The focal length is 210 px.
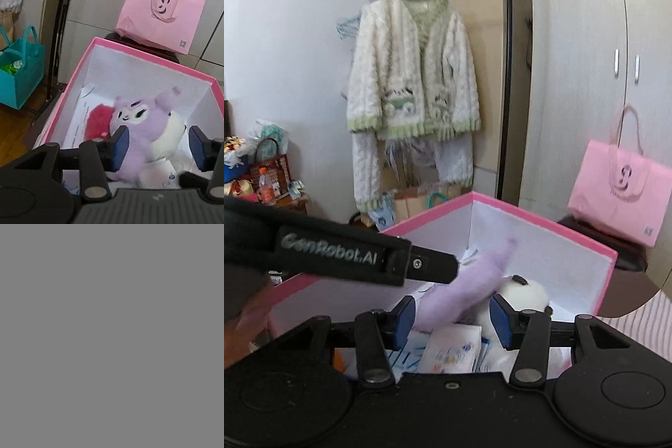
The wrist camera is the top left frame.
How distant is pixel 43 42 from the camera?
1175mm

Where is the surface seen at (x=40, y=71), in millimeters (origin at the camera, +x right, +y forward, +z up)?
(-373, 1042, 194)

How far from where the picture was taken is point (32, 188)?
0.068 meters

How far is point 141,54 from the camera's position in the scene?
11.83 inches

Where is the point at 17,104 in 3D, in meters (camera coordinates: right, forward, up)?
(-0.425, 0.887, 0.018)

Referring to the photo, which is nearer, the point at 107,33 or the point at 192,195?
the point at 192,195

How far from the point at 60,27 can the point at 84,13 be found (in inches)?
6.32

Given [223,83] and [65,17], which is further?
[223,83]

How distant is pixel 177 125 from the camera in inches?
10.78

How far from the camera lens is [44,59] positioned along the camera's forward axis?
104.0 centimetres

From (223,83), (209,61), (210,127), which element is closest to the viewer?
(210,127)

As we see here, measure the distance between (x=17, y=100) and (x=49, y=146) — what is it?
2.850ft

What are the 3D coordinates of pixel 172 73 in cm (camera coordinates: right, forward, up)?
(9.2, 31.3, 5.9)

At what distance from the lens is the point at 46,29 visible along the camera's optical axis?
1.133 m

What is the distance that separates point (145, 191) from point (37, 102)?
1201 mm

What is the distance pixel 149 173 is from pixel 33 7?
111.3 cm

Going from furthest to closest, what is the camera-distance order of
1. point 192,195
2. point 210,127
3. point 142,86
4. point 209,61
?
point 209,61 → point 142,86 → point 210,127 → point 192,195

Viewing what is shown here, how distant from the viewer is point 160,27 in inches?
30.72

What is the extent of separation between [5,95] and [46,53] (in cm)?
45.7

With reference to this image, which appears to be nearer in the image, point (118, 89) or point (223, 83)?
point (118, 89)

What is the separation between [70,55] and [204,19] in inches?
27.30

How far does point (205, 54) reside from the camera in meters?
0.988

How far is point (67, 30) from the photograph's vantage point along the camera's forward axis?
3.184 feet
